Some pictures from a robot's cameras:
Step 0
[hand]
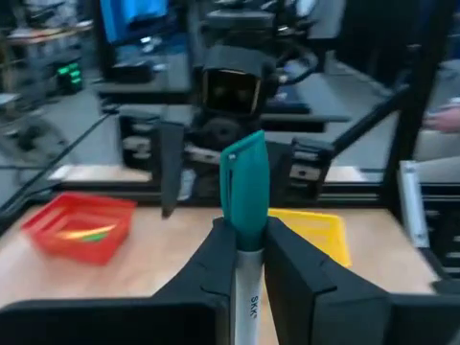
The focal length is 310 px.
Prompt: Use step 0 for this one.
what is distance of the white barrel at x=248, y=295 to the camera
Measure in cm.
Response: 10.8

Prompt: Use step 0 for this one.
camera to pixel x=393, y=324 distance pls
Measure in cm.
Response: 3.7

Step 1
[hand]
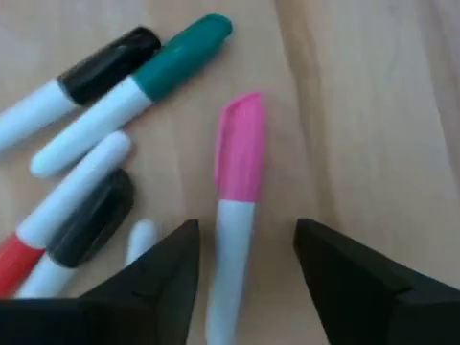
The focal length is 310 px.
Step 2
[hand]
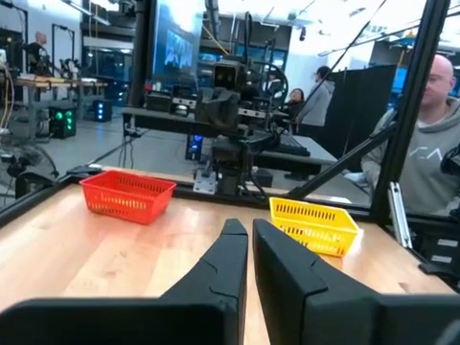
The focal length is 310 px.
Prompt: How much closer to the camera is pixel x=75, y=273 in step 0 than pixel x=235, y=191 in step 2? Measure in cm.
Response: 27.0

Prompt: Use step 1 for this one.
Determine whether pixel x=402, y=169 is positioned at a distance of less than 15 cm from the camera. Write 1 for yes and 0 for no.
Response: 1

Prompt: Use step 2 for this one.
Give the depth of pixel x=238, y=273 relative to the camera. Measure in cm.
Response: 6.7

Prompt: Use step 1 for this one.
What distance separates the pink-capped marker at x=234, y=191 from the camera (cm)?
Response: 10.6

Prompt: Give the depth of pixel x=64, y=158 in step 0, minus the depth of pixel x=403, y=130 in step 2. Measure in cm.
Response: 187.3

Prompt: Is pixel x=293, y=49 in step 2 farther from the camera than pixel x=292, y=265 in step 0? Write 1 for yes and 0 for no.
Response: 1

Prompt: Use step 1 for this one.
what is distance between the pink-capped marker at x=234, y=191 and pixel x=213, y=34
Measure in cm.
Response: 5.6

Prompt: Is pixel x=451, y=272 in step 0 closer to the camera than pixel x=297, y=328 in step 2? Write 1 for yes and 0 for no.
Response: 0

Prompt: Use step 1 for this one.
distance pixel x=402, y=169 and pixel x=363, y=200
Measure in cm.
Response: 1.8

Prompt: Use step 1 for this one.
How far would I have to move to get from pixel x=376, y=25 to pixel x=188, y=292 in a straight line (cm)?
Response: 11.3

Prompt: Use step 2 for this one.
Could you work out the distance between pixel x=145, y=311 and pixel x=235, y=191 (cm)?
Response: 70.1

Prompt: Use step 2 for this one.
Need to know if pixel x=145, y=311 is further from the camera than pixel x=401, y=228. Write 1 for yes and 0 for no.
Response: 0

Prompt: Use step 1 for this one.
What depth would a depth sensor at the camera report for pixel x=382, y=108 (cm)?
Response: 11.5

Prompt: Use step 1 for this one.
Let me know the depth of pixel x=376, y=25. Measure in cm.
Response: 11.6

